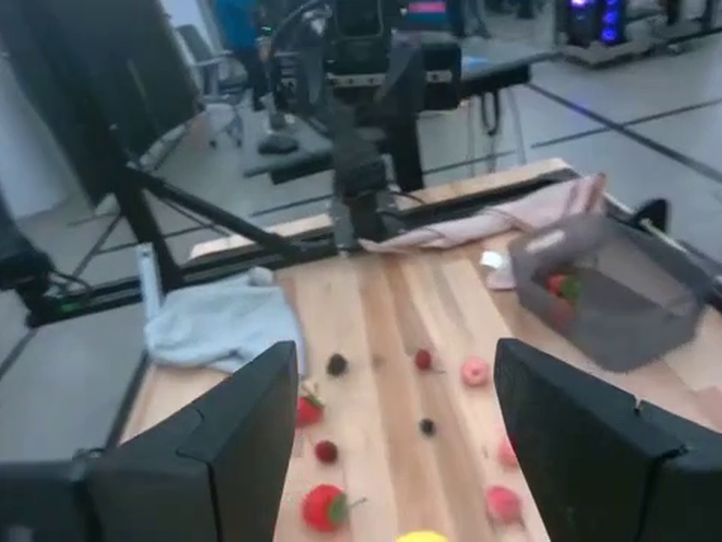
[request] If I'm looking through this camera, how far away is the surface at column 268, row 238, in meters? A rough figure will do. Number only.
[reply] 0.83
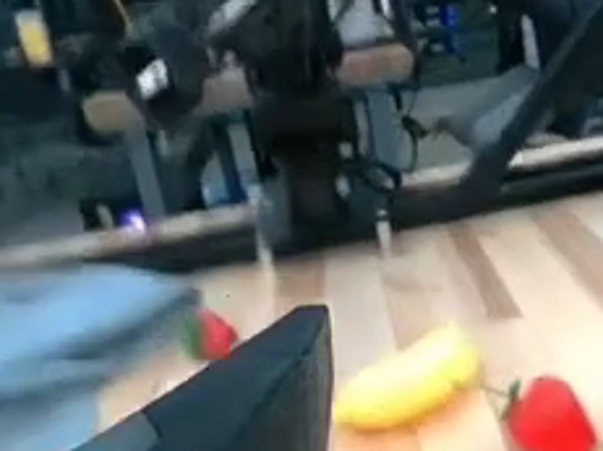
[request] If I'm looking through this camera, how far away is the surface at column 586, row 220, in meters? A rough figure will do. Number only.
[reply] 0.71
